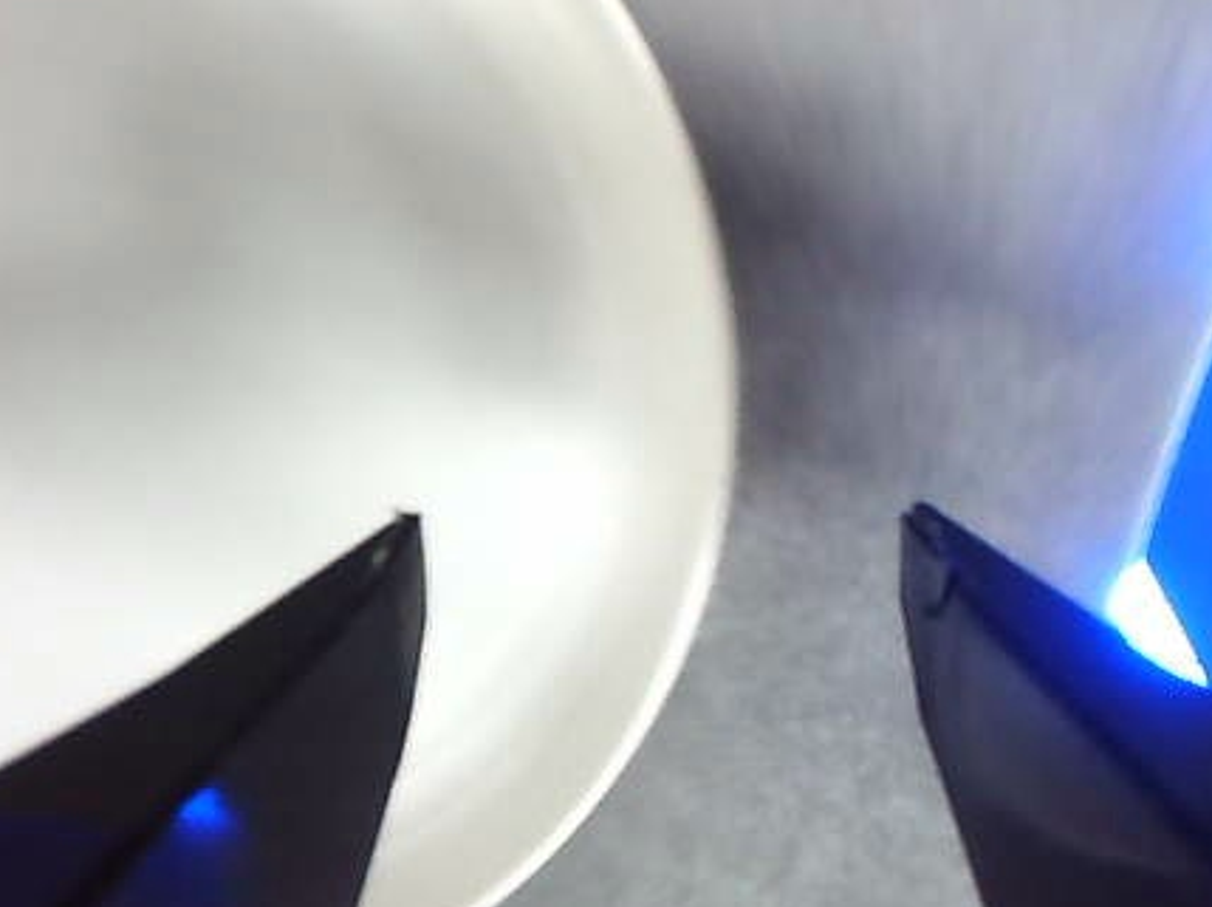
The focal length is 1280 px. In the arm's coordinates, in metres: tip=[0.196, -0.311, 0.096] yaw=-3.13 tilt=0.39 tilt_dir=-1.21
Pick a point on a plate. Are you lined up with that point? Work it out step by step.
Plate: at (227, 199)
Where the gripper would land: (740, 451)
Gap right in the image ≈ -0.086 m
Gap up in the image ≈ 0.044 m
Image right, in the arm's axes = (cos(yaw), sin(yaw)) = (cos(-3.13), sin(-3.13)) = (-1.000, -0.012)
Image up, in the arm's axes = (-sin(yaw), cos(yaw)) = (0.012, -1.000)
Move = gap right × image right + gap up × image up = -0.086 × (-1.000, -0.012) + 0.044 × (0.012, -1.000) = (0.087, -0.043) m
New position = tip + move = (0.196, -0.311) + (0.087, -0.043) = (0.283, -0.354) m
Distance to move = √(0.087² + (-0.043)²) = 0.097 m
Lined up (within 0.02 m)? 0.097 ≥ 0.02, so no
